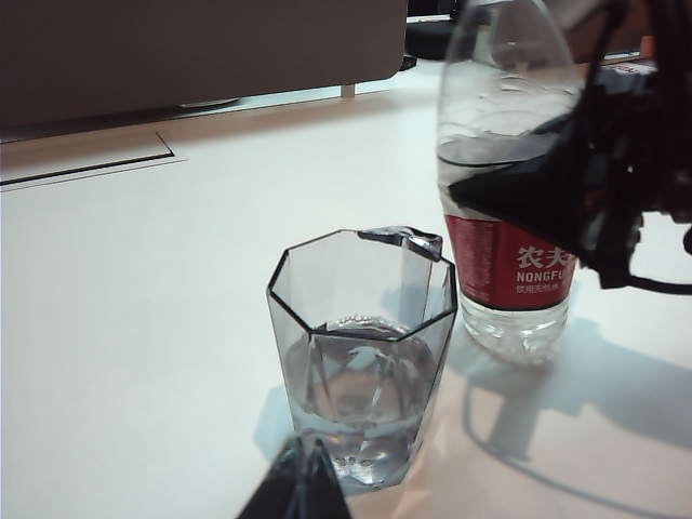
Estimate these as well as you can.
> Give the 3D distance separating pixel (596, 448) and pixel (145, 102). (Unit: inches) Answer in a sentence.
In the real scene, pixel (596, 448) and pixel (145, 102) are separated by 26.2 inches, point to point.
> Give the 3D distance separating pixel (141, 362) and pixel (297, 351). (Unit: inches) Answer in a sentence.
In the real scene, pixel (141, 362) and pixel (297, 351) are separated by 6.5 inches, point to point.
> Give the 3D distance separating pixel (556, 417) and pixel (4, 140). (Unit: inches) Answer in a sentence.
In the real scene, pixel (556, 417) and pixel (4, 140) are separated by 28.0 inches, point to point.
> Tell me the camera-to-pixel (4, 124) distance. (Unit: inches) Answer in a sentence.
The range from the camera to pixel (4, 124) is 24.0 inches.
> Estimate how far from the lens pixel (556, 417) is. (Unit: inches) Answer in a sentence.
Pixel (556, 417) appears at a camera distance of 11.1 inches.
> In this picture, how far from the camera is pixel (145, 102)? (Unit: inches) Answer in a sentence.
The distance from the camera to pixel (145, 102) is 26.6 inches.
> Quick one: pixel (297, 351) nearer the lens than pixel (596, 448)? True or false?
true
